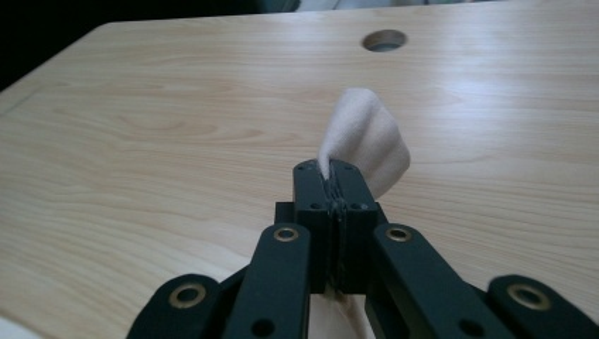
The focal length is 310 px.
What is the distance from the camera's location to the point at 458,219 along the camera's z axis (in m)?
0.19

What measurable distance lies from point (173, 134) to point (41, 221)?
0.13 metres

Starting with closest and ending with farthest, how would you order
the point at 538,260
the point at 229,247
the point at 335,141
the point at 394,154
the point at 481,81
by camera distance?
1. the point at 335,141
2. the point at 394,154
3. the point at 538,260
4. the point at 229,247
5. the point at 481,81

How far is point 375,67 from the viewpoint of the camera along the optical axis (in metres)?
0.31

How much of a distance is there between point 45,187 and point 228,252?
8.66 inches

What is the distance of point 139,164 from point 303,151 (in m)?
0.16

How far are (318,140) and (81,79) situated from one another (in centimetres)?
39.2

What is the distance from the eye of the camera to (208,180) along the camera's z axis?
255 mm

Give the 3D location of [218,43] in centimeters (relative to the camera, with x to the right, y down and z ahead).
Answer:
(-11.2, -17.6, 42.7)

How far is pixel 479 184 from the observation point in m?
0.20

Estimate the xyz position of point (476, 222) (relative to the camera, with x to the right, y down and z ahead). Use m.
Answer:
(0.108, 0.032, 0.185)

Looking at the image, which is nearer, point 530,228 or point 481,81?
point 530,228

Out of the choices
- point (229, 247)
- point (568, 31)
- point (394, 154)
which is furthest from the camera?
point (568, 31)

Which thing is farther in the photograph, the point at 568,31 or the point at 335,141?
the point at 568,31

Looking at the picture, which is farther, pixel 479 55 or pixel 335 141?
pixel 479 55

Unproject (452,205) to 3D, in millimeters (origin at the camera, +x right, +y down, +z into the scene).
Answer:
(98, 23, 195)

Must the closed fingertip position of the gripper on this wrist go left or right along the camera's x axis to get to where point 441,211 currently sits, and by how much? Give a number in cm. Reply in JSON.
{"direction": "right", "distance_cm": 8.2}

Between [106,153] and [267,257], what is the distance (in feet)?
1.03

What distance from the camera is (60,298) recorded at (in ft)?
0.69

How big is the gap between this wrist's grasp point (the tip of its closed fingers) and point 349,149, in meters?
0.02

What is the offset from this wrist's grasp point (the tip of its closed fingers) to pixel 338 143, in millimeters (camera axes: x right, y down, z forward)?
(7, -17, 9)

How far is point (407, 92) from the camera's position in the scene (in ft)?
0.91

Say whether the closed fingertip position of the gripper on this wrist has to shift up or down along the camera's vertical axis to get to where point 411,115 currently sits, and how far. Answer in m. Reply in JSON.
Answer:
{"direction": "up", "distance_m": 0.052}

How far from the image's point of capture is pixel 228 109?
1.037 ft

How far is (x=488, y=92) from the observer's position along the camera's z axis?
0.26m

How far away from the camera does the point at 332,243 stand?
0.268 feet
